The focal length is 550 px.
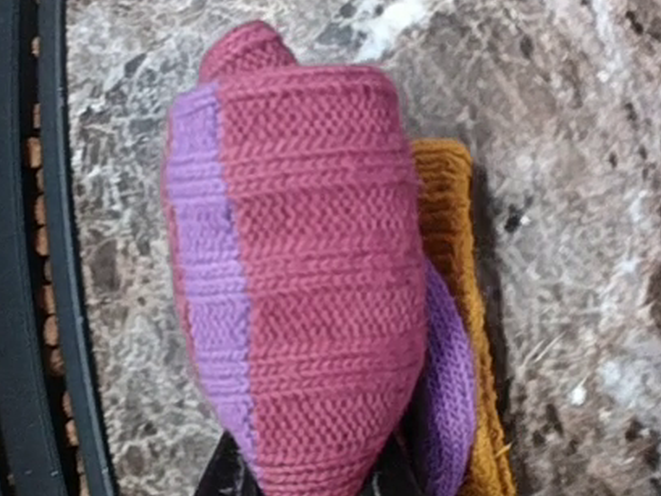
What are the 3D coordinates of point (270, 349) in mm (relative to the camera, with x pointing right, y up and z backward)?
(-7, -13, -67)

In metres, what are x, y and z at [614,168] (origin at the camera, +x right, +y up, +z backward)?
(0.053, 0.015, -0.093)

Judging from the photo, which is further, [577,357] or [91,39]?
[91,39]

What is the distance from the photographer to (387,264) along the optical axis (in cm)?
7.1

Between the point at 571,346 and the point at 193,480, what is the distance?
85mm

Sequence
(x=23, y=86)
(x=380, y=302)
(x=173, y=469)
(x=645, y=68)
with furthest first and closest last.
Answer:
(x=23, y=86)
(x=173, y=469)
(x=645, y=68)
(x=380, y=302)

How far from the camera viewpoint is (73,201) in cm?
12.5

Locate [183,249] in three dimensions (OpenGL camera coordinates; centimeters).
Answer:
(-1.9, 0.0, -7.0)

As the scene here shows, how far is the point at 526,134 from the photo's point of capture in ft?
0.322

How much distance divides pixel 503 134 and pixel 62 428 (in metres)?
0.127

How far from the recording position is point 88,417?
123 millimetres

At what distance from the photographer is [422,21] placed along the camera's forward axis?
10.4 centimetres

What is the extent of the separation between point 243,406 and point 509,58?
0.079 m

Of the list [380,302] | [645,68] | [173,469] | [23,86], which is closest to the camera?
[380,302]

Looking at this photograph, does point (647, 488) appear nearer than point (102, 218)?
Yes

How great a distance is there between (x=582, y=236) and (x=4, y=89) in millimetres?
150

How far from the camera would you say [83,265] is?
0.406 ft

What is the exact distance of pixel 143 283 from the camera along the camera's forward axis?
0.119 metres

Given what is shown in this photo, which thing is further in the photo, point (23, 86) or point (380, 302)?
point (23, 86)

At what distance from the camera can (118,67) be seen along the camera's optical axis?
12.2 cm

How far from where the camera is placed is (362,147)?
7.0 centimetres

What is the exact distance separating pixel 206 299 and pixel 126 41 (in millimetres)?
85
